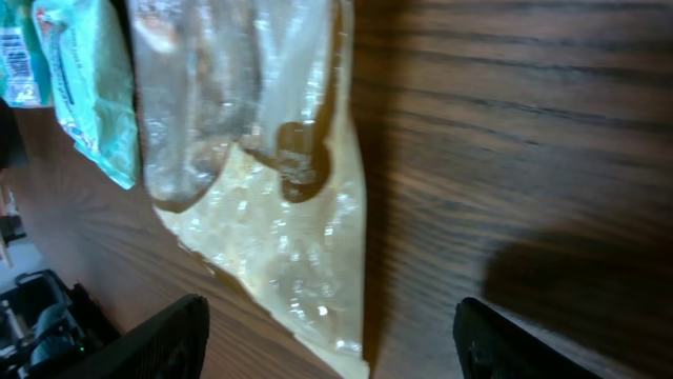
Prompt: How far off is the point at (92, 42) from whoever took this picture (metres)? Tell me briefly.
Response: The point at (92, 42) is at a depth of 0.182 m.

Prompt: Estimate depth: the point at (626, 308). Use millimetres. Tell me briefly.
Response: The point at (626, 308) appears at a camera distance of 78 mm.

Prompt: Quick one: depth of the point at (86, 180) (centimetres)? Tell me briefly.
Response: The camera sees the point at (86, 180) at a depth of 34.1 cm.

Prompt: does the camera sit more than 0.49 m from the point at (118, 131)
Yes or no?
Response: No

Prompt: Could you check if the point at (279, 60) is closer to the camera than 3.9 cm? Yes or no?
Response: No

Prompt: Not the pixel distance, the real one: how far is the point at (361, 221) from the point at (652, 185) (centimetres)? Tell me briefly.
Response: As the crow flies, the point at (361, 221) to the point at (652, 185) is 6.5 cm.

